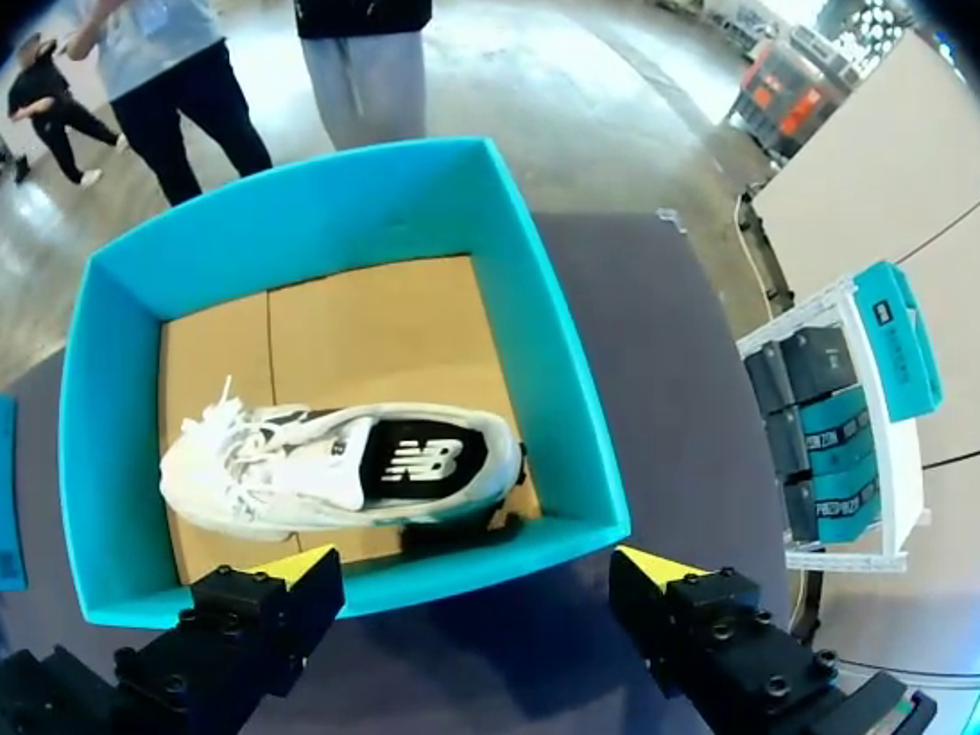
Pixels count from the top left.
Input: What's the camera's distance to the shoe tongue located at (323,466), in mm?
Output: Somewhere near 197 millimetres.
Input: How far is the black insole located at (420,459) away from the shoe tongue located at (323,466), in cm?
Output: approx 5.5 centimetres
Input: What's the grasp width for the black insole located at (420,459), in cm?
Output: Around 4.4 centimetres across.
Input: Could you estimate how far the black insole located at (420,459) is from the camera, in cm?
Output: The depth is 20.8 centimetres.
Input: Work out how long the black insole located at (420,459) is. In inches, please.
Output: About 2.7 inches, I think.
